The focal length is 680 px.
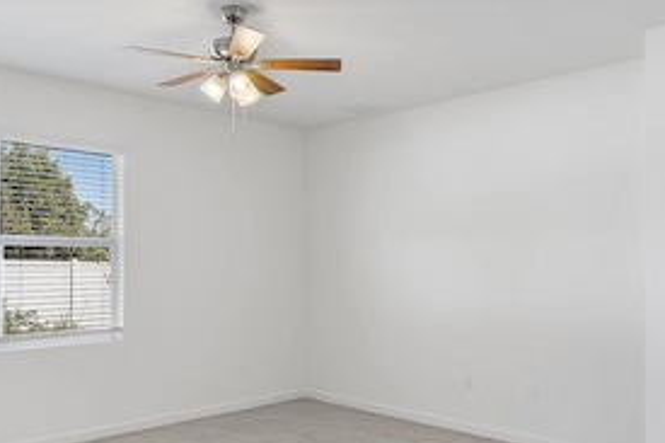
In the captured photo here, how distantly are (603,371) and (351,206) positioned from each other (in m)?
2.61

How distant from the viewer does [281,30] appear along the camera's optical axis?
12.8 ft

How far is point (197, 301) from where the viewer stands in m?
5.68

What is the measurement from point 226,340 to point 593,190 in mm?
3214

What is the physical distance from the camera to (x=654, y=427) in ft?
12.1

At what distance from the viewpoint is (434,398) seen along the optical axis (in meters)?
5.43

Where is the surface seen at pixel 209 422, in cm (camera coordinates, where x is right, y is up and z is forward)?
(-101, -165, 548)

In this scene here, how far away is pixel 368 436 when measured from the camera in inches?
198

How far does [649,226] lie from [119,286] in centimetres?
372

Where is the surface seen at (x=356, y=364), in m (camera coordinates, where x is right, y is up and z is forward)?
(0.22, -1.30, 6.04)

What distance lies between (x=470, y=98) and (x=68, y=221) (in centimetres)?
316

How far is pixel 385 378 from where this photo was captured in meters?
5.80

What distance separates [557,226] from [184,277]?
2.95 m

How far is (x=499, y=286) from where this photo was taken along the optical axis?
505 centimetres

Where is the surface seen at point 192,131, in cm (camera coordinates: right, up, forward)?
(-116, 72, 571)

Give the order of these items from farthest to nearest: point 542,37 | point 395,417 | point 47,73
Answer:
point 395,417, point 47,73, point 542,37

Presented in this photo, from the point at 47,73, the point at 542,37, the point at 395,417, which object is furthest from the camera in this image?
the point at 395,417

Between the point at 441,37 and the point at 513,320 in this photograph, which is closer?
the point at 441,37

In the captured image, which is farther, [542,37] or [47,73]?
[47,73]

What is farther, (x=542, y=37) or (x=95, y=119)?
(x=95, y=119)

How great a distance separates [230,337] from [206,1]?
324 cm

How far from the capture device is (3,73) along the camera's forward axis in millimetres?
4657

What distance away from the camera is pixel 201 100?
218 inches
